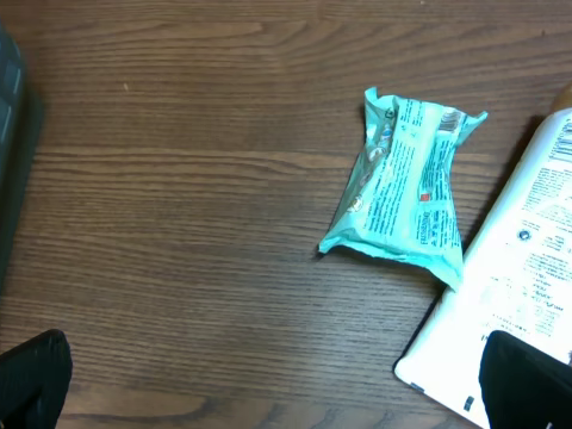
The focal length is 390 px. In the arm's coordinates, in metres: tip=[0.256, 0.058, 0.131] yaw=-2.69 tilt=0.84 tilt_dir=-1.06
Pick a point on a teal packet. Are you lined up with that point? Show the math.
Teal packet: pixel (393, 224)
Going straight down, the gripper lands at: (283, 363)
Gap right in the image ≈ 0.064 m
Gap up in the image ≈ 0.074 m
Image right, in the arm's axes = (cos(yaw), sin(yaw)) = (cos(-2.69), sin(-2.69)) = (-0.900, -0.436)
Image up, in the arm's axes = (-sin(yaw), cos(yaw)) = (0.436, -0.900)
Move = gap right * image right + gap up * image up = 0.064 * (-0.900, -0.436) + 0.074 * (0.436, -0.900) = (-0.025, -0.095) m
New position = tip + move = (0.256, 0.058) + (-0.025, -0.095) = (0.231, -0.037) m
Distance to move = sqrt((-0.025)^2 + (-0.095)^2) = 0.098 m
Lined up (within 0.02 m)? 0.098 >= 0.02, so no
